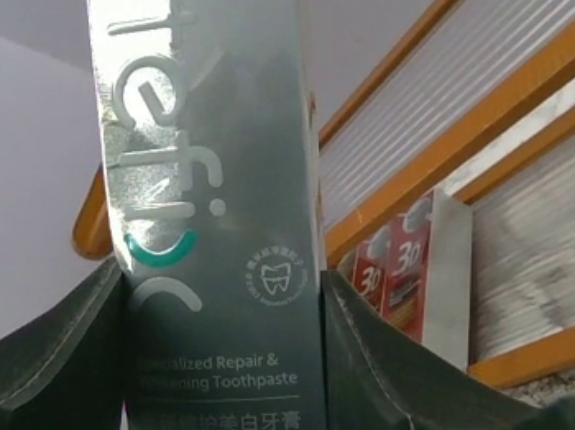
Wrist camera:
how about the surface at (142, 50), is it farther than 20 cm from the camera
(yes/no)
no
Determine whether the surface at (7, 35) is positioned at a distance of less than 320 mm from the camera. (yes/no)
no
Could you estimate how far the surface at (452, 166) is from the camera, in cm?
It's 32.0 cm away.
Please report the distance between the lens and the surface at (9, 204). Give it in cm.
It's about 64.0 cm away.
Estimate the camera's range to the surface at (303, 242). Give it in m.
About 0.124 m.
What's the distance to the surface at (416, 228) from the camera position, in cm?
Close to 52.1 cm.
